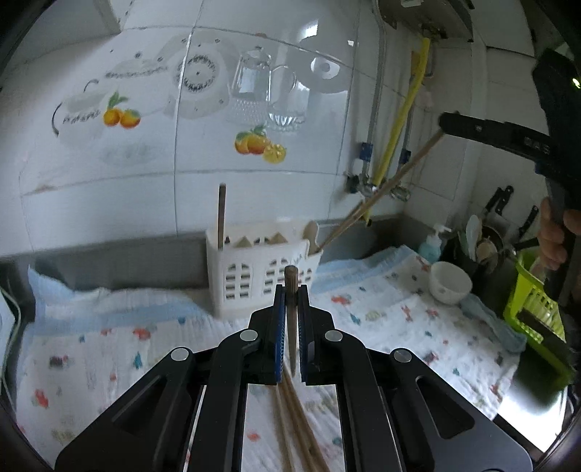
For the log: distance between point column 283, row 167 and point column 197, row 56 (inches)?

It's about 10.2in.

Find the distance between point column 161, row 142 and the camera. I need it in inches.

Approximately 11.0in.

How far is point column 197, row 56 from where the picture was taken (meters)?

Looks like 0.239m.

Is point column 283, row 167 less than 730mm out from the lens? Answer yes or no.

Yes

